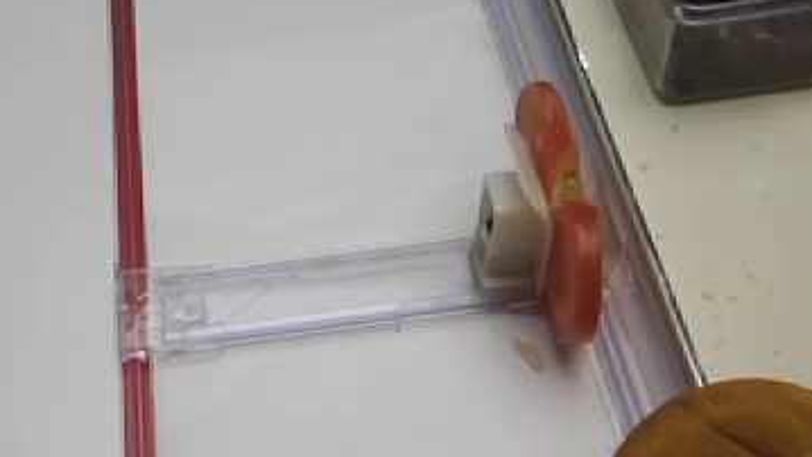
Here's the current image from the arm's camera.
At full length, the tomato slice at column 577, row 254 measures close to 0.05 metres.
